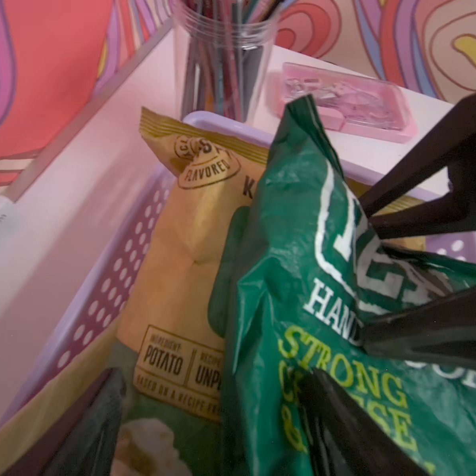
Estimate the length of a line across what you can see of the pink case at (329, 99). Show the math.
True size ≈ 20.1 cm
Opposite edges: (274, 89), (411, 116)
Apparent size = √((411 − 274)² + (116 − 89)²) = 140 px
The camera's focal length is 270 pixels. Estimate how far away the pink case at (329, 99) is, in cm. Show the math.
Depth = focal length × true size / apparent size = 270 × 20.1 / 140 = 38.8 cm
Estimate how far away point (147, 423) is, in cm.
9.6
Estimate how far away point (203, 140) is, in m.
0.141
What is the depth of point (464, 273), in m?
0.145
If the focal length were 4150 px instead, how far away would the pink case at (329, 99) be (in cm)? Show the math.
Depth = focal length × true size / apparent size = 4150 × 20.1 / 140 = 595.8 cm
